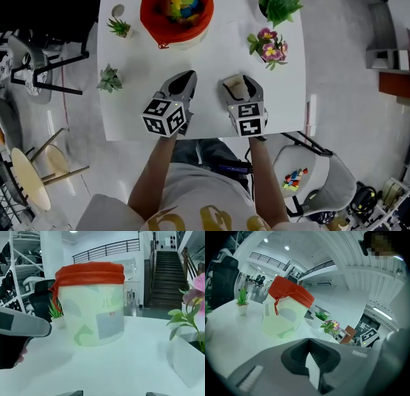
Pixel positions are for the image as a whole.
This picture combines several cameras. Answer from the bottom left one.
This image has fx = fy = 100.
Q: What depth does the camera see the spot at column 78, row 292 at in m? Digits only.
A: 0.21
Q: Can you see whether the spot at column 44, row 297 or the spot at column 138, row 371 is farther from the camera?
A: spot at column 44, row 297
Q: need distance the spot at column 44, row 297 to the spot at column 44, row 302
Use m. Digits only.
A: 0.06
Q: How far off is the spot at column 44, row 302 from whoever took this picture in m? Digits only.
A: 1.31
